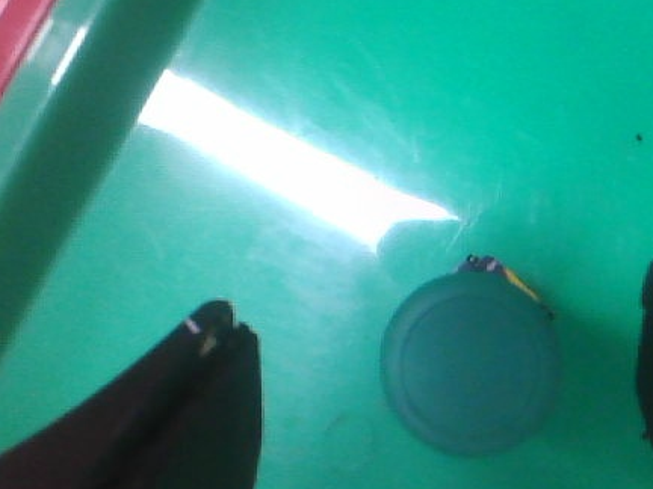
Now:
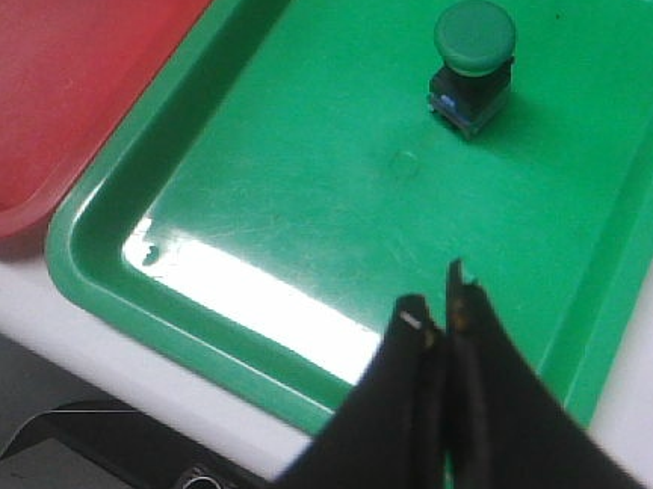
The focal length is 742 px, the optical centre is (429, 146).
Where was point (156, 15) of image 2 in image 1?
out of view
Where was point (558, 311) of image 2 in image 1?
out of view
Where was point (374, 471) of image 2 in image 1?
on the gripper
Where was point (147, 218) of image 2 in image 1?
out of view
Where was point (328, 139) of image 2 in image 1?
hidden
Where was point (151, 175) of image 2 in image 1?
out of view
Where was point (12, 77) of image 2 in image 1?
out of view
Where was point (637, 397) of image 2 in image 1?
out of view
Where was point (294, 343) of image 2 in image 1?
out of view
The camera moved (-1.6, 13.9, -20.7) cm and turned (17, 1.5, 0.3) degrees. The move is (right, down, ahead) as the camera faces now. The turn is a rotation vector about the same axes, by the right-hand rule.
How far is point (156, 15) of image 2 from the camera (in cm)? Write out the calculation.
Match in image 1: out of view, so can't triangulate
Depth ≈ 42.9 cm
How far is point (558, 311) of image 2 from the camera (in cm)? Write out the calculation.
Match in image 1: out of view, so can't triangulate
Depth ≈ 36.1 cm
